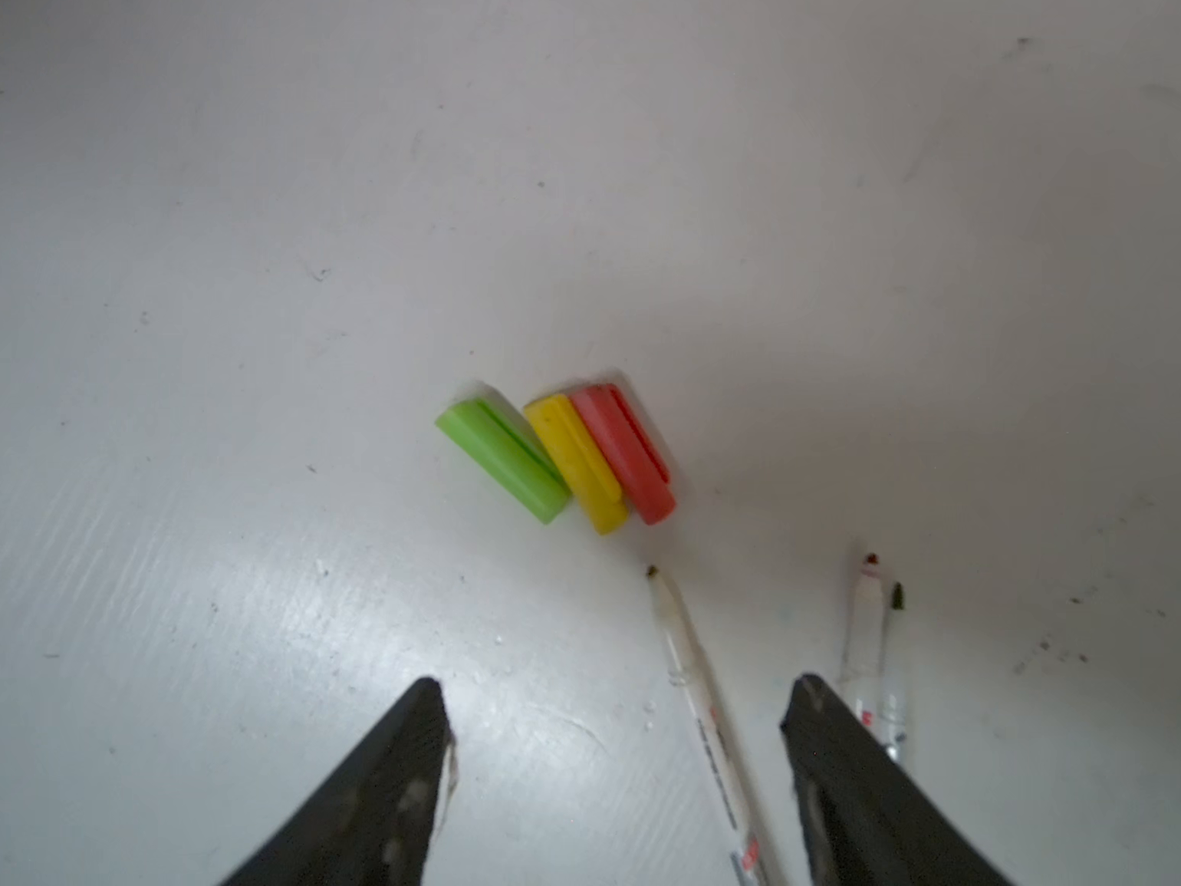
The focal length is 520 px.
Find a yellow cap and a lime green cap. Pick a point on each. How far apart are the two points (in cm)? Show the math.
Yellow cap: pixel (577, 462), depth: about 14.6 cm
Lime green cap: pixel (504, 459), depth: about 14.8 cm
Gap in the image plane: about 2.1 cm
Depth gap = 14.8 - 14.6 = 0.2 cm
Total distance = sqrt(gap in the image plane^2 + depth gap^2) = sqrt(2.1^2 + 0.2^2) = 2.1 cm
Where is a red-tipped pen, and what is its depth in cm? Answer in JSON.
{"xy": [863, 627], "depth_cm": 15.5}
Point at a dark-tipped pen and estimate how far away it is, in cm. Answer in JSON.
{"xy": [893, 666], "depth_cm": 15.4}
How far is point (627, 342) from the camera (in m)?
0.157
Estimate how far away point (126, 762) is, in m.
0.152
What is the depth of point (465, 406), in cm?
14.9
